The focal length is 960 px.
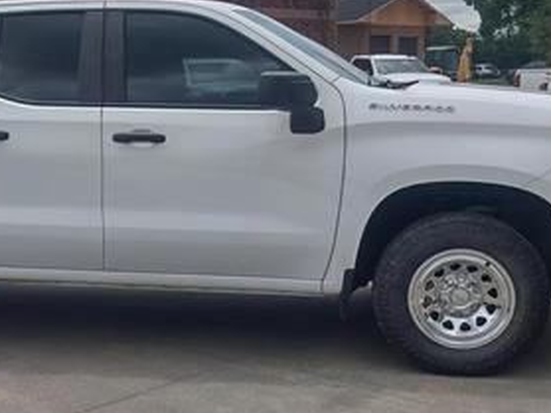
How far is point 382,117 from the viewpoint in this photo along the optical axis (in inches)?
198

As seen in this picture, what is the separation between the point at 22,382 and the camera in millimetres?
4898

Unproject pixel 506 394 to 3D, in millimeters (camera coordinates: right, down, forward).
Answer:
(1120, 924, 4947)

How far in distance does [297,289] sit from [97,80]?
157 cm

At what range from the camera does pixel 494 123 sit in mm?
5023

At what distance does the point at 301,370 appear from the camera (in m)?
5.20

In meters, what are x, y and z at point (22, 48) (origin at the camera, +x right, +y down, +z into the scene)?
(-1.42, -0.89, 5.29)

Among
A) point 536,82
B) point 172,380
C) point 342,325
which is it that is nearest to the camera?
point 172,380

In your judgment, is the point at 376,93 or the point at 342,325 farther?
the point at 342,325

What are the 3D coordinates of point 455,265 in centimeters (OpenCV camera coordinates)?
(91, 30, 512)

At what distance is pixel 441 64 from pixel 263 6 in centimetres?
2436

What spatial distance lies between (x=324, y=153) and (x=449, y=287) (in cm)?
94

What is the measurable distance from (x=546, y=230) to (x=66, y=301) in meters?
3.20

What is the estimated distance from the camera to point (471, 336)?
5.14 meters

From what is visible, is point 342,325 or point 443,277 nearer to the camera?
point 443,277

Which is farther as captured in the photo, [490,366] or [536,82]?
[536,82]

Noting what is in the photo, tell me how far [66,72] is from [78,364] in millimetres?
1622

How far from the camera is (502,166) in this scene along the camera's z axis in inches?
196

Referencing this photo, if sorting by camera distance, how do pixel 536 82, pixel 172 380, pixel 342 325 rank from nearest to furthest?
pixel 172 380, pixel 342 325, pixel 536 82

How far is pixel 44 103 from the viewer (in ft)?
17.0

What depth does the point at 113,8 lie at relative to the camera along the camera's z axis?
5.29 metres

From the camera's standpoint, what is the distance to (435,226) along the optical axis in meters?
5.09

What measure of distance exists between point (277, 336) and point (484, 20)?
241 feet
